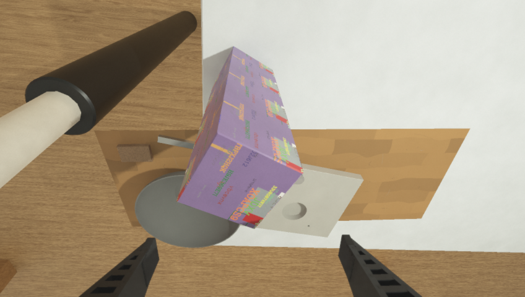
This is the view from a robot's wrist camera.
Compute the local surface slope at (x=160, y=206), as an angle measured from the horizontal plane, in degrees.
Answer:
39 degrees
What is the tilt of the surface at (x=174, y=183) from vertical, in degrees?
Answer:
59 degrees
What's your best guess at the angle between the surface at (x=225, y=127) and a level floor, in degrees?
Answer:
90 degrees
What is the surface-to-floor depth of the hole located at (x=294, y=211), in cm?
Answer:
1.2 centimeters
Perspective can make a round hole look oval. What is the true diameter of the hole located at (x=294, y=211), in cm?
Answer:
5.0 centimeters
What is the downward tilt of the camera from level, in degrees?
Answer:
56 degrees
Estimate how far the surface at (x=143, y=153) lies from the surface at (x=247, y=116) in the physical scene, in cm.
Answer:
29.7 centimeters
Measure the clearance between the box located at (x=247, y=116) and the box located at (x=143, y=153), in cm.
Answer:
14.9 centimeters
